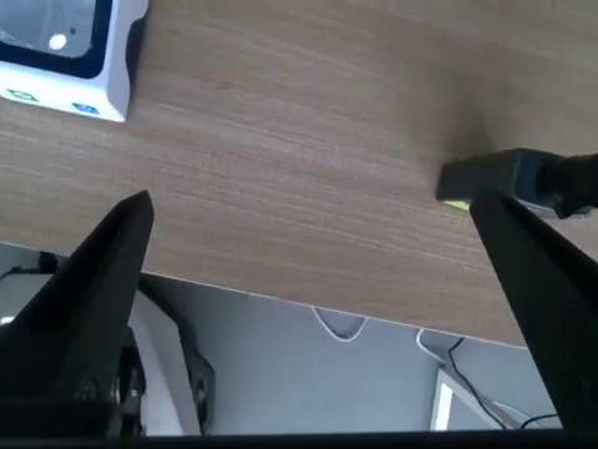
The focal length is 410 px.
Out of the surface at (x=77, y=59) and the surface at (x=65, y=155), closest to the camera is the surface at (x=77, y=59).
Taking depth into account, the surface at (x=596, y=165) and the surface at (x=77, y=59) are 32.1 cm apart.
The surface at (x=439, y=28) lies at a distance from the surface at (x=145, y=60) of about 25.0 cm.
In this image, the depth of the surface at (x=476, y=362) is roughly 118.2 cm.
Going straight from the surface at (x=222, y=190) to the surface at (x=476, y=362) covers 110.4 cm.
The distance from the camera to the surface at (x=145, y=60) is 32.1 cm.
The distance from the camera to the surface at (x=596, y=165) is 23.2 cm.
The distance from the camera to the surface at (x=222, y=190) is 33.5 cm.
